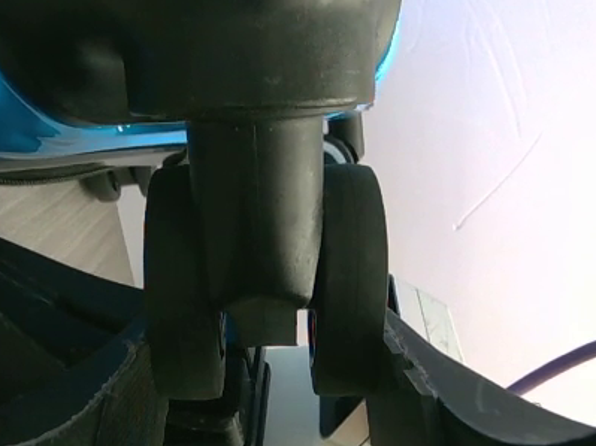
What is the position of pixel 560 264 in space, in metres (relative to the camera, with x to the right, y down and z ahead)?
(0.253, 0.040, 0.566)

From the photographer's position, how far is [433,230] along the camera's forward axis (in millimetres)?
574

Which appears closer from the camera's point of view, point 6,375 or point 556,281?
point 6,375

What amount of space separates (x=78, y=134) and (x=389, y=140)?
17.63 inches

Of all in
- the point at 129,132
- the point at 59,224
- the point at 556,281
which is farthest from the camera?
the point at 556,281

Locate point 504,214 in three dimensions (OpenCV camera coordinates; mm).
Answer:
(194, -8, 556)

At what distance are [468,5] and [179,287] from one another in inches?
18.00

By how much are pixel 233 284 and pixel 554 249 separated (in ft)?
1.73

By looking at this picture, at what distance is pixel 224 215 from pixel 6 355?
8.6 centimetres

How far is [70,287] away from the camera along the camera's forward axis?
16.3cm

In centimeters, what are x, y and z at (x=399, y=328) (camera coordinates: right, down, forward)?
(2.1, 2.2, 12.0)

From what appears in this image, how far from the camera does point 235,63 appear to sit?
0.264 feet

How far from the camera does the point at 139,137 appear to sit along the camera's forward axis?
133mm

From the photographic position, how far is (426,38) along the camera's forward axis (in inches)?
19.83

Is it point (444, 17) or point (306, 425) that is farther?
point (444, 17)

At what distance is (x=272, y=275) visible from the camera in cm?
9.9

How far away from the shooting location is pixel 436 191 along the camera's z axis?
21.96 inches

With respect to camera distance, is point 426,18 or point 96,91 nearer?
point 96,91

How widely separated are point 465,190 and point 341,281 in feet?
1.55

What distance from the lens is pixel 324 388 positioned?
0.09m

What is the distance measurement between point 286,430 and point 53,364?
6.8 centimetres

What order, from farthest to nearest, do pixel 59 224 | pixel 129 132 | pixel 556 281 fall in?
pixel 556 281
pixel 59 224
pixel 129 132

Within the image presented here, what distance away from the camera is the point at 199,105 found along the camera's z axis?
0.08 metres
